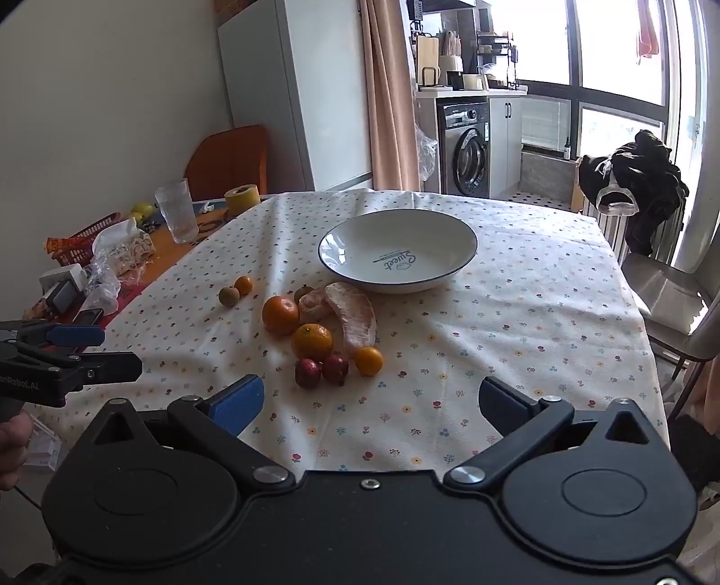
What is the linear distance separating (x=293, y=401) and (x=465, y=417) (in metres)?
0.148

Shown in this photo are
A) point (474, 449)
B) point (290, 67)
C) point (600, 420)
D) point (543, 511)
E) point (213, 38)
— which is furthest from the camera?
point (213, 38)

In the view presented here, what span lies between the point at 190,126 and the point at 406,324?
1441 millimetres

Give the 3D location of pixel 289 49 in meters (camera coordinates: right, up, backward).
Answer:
(-0.281, 0.860, -0.907)

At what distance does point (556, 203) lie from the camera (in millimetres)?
2407

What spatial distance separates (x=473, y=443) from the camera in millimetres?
234

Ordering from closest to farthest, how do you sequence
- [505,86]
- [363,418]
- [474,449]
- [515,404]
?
[515,404], [474,449], [363,418], [505,86]

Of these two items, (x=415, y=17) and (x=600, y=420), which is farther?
(x=415, y=17)

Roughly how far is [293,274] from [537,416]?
16.60 inches

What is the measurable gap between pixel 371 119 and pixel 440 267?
1.114 meters

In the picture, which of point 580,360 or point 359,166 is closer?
point 580,360

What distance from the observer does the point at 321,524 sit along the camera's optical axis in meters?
0.044

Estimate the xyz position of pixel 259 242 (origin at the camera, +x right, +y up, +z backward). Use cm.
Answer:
(-19.3, 9.4, -55.9)

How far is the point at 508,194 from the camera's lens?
8.308ft

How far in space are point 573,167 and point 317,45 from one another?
221.1 cm

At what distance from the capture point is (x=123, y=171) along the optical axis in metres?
1.044

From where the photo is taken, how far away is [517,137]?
2368 mm

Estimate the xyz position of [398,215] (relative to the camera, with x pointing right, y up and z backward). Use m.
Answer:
(0.044, 0.125, -0.506)

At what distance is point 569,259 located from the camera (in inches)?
16.50

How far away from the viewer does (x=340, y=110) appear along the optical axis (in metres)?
1.164

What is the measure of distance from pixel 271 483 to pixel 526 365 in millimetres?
288

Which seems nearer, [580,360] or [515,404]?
[515,404]

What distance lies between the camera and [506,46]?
6.660ft
